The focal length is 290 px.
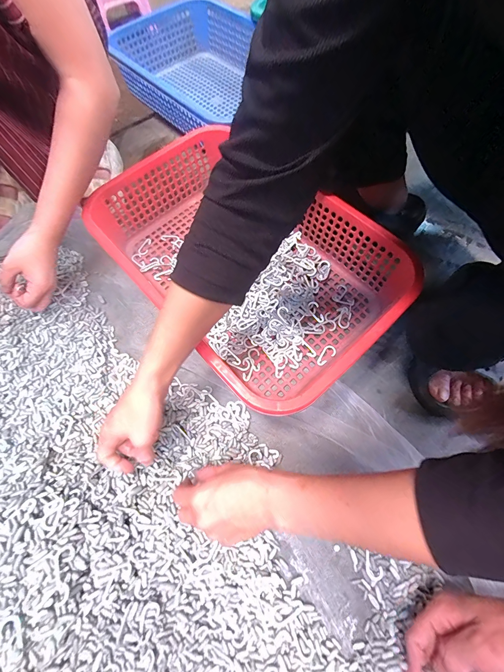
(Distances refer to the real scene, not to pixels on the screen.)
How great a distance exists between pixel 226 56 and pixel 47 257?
0.713 m

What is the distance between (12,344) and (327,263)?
20.30 inches

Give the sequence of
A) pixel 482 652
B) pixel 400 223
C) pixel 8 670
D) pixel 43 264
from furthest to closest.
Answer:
pixel 400 223
pixel 43 264
pixel 8 670
pixel 482 652

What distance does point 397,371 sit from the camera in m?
0.434

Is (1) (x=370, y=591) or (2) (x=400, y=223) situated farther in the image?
(2) (x=400, y=223)

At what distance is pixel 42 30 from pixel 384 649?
0.749 metres

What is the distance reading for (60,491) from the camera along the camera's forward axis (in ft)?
1.093

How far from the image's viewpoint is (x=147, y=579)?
0.316 meters

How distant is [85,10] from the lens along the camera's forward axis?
33.7 centimetres

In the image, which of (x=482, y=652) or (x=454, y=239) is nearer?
(x=482, y=652)

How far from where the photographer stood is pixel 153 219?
1.813 ft

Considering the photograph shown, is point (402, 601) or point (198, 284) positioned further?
point (402, 601)

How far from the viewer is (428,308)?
43.5 centimetres

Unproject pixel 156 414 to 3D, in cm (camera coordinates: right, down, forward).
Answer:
(-10.2, 8.4, 31.2)

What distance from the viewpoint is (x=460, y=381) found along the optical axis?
391 mm

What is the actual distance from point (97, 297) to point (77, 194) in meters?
0.162

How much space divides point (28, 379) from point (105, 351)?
0.109 metres

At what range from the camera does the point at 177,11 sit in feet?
2.290

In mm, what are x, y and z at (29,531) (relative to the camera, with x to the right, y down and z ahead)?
(-232, 204, 304)

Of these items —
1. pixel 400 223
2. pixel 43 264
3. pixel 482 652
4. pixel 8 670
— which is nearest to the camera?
pixel 482 652

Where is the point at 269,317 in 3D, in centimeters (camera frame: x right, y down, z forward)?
(2.7, -2.8, 45.2)

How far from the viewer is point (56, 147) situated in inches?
14.85

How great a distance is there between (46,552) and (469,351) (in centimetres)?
50.8
